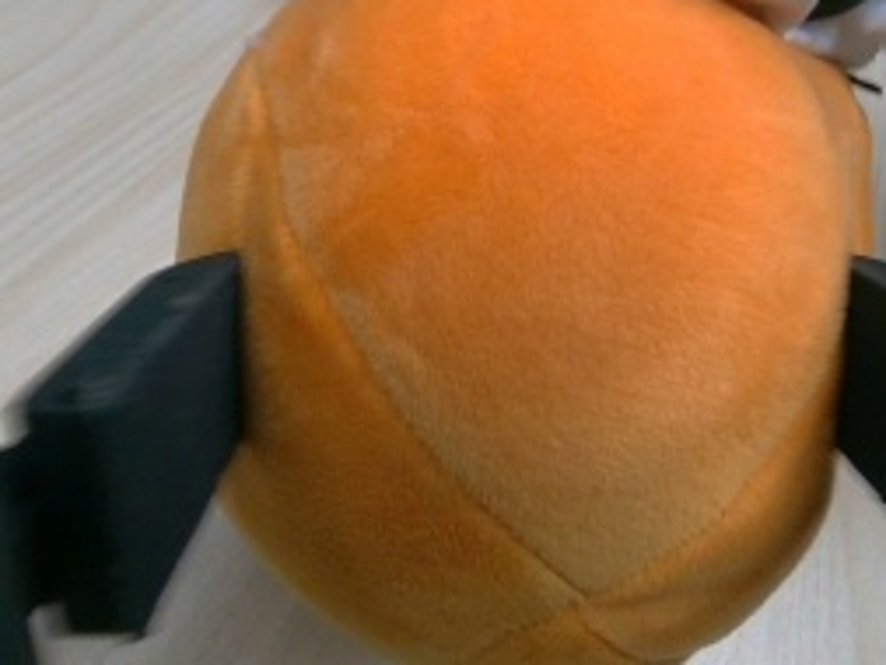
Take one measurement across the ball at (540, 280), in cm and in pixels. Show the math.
True size ≈ 6.6 cm
Opposite edges: (246, 280), (845, 280)
Apparent size = 845 - 246 = 599 px
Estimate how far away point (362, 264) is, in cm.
7.7
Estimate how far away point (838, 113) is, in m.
0.109
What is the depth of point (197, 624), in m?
0.145
